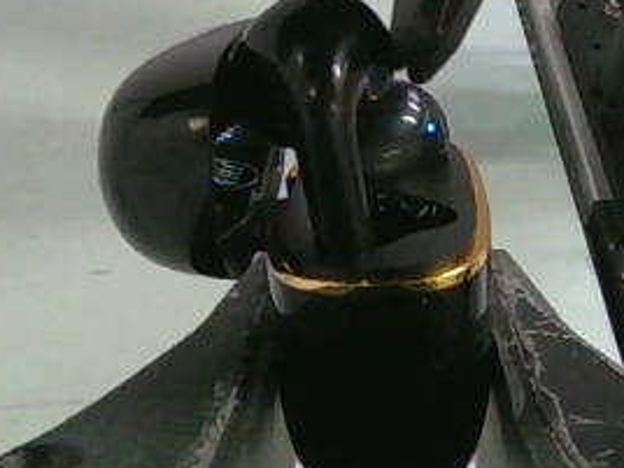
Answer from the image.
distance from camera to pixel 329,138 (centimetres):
9.7
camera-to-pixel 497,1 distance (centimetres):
62.3
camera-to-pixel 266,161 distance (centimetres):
10.0
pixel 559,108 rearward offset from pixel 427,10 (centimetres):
46.1
